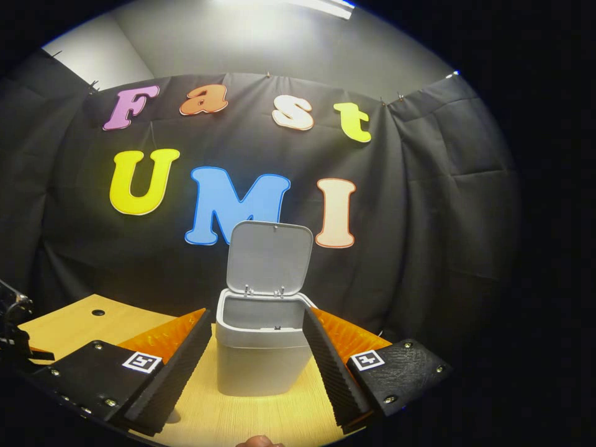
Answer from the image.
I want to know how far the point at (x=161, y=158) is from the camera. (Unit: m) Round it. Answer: Roughly 0.57 m.
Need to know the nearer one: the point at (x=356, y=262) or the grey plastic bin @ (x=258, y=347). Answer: The grey plastic bin @ (x=258, y=347).
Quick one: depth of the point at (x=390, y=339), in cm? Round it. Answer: Roughly 71 cm.
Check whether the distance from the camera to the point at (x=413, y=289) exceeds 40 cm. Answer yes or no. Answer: Yes.
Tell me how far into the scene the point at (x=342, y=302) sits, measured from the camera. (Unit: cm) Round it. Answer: Roughly 75 cm.
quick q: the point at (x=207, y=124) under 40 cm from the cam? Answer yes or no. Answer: No.
